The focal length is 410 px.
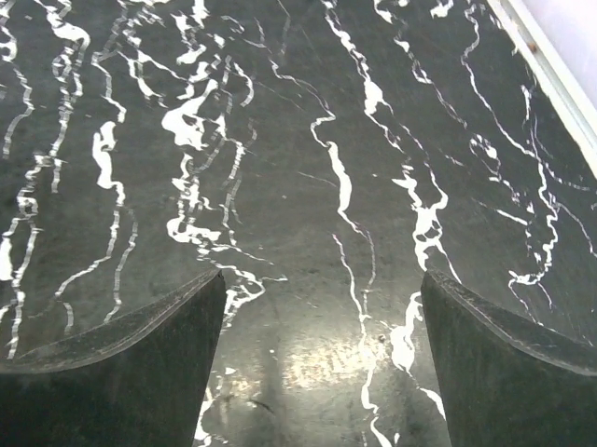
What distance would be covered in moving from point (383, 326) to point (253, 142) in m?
0.14

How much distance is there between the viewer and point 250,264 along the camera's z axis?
0.22 m

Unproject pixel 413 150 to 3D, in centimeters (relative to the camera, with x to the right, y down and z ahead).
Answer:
(7.1, -4.5, 24.6)

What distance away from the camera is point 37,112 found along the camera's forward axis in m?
0.29

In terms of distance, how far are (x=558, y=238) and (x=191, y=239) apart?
204 millimetres

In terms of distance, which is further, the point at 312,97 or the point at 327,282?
the point at 312,97

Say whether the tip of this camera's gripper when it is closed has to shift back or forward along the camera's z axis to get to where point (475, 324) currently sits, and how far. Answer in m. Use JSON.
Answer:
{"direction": "back", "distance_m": 0.057}

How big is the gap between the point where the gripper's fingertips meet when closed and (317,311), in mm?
65

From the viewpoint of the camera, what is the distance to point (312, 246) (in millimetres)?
224

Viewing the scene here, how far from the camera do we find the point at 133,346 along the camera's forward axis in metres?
0.08

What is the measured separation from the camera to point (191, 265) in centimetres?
22.7

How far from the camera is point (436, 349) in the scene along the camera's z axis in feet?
0.41

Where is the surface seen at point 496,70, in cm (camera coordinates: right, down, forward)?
(13.6, -10.5, 26.8)

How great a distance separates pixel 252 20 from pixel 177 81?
7.7 centimetres

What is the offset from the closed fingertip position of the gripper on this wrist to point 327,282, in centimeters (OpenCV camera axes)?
(1.3, 1.2, 6.5)

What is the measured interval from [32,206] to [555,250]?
30.5cm

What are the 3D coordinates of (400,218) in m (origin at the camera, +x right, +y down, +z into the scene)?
(0.058, -0.003, 0.226)

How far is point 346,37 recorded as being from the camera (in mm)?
295

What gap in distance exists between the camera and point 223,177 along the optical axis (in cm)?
25.1

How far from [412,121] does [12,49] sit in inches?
12.01

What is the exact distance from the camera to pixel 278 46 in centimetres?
29.7

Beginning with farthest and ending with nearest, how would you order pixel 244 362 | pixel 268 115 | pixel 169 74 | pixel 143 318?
pixel 169 74
pixel 268 115
pixel 244 362
pixel 143 318

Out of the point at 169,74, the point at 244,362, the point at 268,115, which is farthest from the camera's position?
the point at 169,74

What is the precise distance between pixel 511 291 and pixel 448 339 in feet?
0.36

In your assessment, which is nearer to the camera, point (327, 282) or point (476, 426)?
point (476, 426)

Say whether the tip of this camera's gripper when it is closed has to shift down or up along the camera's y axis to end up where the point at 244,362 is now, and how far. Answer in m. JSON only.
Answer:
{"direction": "down", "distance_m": 0.050}
